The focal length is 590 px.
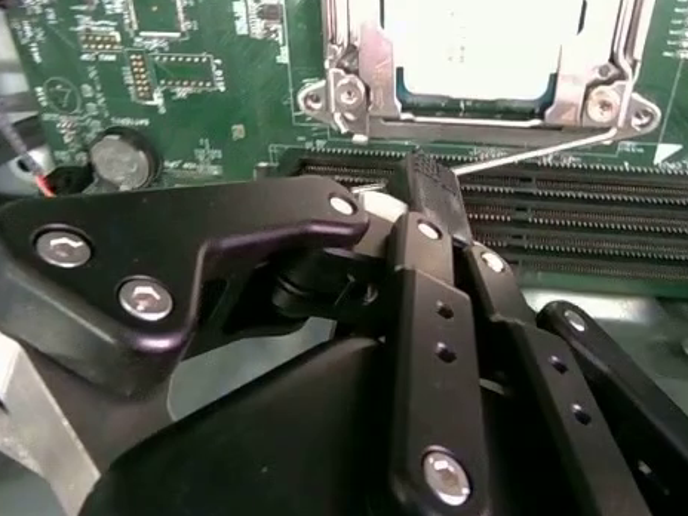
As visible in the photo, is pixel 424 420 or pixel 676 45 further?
pixel 676 45

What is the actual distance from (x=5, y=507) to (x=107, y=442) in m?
0.103

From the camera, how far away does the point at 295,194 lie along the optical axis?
111 mm

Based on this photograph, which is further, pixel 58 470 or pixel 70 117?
pixel 70 117

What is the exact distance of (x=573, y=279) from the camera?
192 millimetres

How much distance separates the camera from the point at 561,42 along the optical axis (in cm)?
14.4

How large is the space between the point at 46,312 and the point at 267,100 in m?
0.123

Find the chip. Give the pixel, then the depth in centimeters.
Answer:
[485,18], 14.4 centimeters

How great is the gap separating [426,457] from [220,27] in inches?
5.62

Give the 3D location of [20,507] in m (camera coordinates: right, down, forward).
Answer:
(-0.077, 0.060, 0.145)

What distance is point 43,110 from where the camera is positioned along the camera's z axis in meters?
0.198

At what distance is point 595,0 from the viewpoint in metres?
0.138

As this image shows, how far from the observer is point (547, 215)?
179 mm

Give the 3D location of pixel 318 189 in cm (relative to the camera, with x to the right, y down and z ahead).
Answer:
(-0.5, -1.4, 11.7)

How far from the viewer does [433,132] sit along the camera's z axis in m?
0.170

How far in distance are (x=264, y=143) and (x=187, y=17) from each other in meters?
0.043

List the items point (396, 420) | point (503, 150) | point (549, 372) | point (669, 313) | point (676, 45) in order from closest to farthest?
point (396, 420), point (549, 372), point (676, 45), point (503, 150), point (669, 313)

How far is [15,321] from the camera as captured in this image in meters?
0.071
